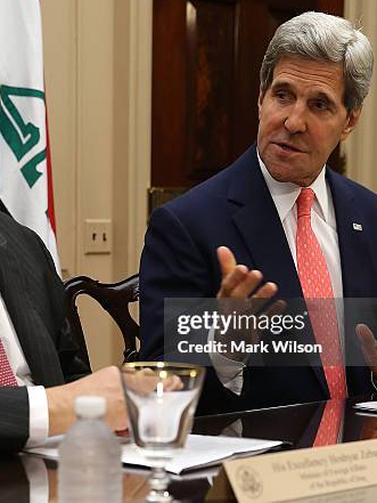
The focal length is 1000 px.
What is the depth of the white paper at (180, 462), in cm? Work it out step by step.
Edge pixels: (45, 459), (283, 443)
True size: about 36.6 cm
Size in pixels = sqrt((283 - 45)^2 + (459 - 443)^2) = 239 px
Depth = focal length * true size / size in pixels = 1000 * 36.6 / 239 = 153.1 cm
